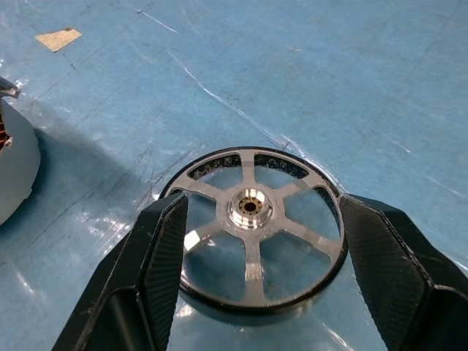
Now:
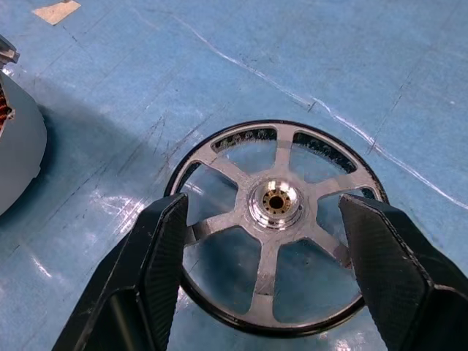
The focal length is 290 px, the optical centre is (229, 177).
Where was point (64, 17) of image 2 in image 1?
[65, 45]
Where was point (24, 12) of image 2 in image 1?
[28, 37]
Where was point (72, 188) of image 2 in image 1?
[60, 209]
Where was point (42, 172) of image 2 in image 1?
[33, 194]
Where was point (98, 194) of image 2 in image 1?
[84, 217]
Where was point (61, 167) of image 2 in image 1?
[52, 189]
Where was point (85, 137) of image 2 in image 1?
[76, 161]
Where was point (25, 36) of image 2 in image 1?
[27, 60]
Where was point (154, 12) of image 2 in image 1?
[149, 47]
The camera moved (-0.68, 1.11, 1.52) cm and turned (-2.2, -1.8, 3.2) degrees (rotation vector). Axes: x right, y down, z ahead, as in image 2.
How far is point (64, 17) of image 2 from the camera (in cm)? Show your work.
Same point in image 1: (65, 45)
Lens distortion: small
With the camera's turn undone = (65, 45) rotated by (2.2, 1.8, -3.2) degrees = (67, 43)
Parallax in y = 43 - 17 = 26 px
Pixels from centre = 43 - 177 = -134 px
Depth = (focal length * move down - pixels from centre * move ahead) / parallax = (290 * 1.11 - (-134) * 1.52) / 26 = (321.9 - (-203.68)) / 26 = 525.58 / 26 = 20.2 cm
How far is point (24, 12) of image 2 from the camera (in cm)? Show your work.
Same point in image 1: (28, 37)
Lens distortion: small
With the camera's turn undone = (28, 37) rotated by (2.2, 1.8, -3.2) degrees = (30, 37)
Parallax in y = 37 - 12 = 25 px
Pixels from centre = 37 - 177 = -140 px
Depth = (focal length * move down - pixels from centre * move ahead) / parallax = (290 * 1.11 - (-140) * 1.52) / 25 = (321.9 - (-212.8)) / 25 = 534.7 / 25 = 21.4 cm
